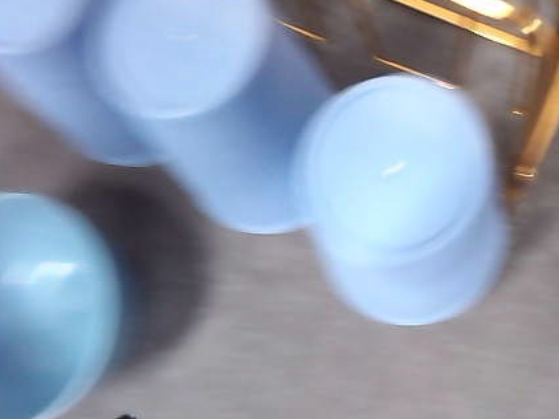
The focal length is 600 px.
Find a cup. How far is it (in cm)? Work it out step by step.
Pixel: (395, 171)
Opposite edges: (309, 217), (496, 183)
Span in the image = sqrt((496 - 309)**2 + (217 - 183)**2) = 190 px
Physical span ~ 5.7 cm
Distance = focal length * physical span / span in the image = 600 * 5.7 / 190 = 18.0 cm
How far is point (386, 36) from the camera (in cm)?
32.6
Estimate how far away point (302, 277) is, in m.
0.331
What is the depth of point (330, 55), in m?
0.333
